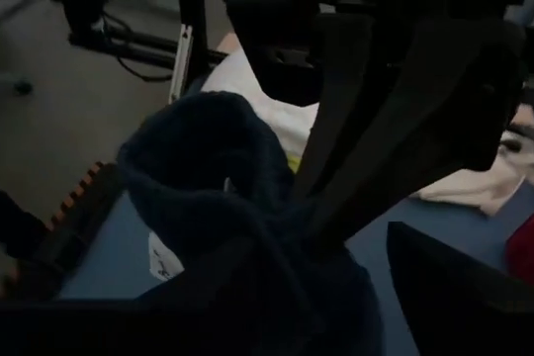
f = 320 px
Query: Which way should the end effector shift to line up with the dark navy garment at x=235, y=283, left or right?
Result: left
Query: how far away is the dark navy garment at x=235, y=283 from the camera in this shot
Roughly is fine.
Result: 7 centimeters
